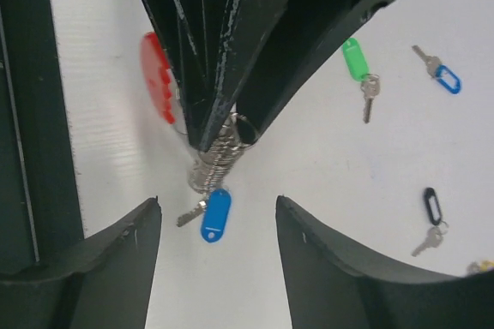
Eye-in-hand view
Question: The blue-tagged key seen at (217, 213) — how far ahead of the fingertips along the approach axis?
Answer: about 73 mm

